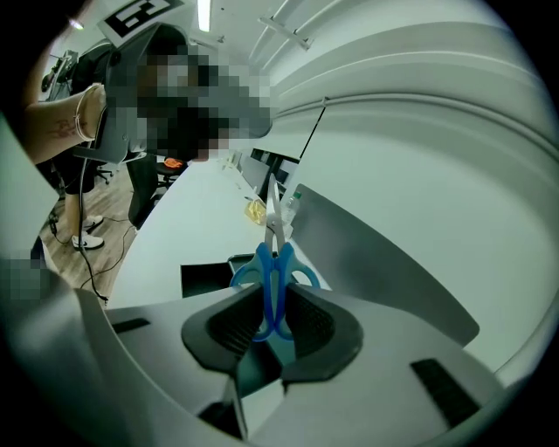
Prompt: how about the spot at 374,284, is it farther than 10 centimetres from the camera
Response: yep

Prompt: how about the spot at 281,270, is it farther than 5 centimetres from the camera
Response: yep

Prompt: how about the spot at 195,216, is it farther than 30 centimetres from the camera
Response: yep

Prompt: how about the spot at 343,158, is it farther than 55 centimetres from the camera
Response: yep

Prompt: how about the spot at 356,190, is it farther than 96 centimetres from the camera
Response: nope

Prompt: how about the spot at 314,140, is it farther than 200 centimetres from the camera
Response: nope

